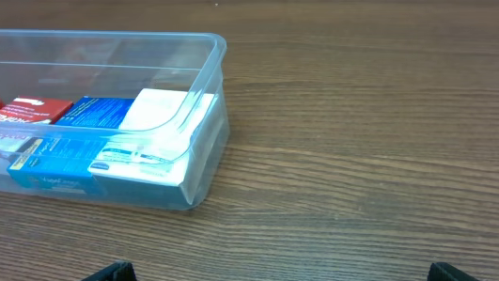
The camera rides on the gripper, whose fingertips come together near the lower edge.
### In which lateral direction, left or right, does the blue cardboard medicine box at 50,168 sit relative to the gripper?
left

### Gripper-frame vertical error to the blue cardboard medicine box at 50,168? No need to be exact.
down by 3 centimetres

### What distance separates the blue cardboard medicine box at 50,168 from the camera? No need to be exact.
25 centimetres

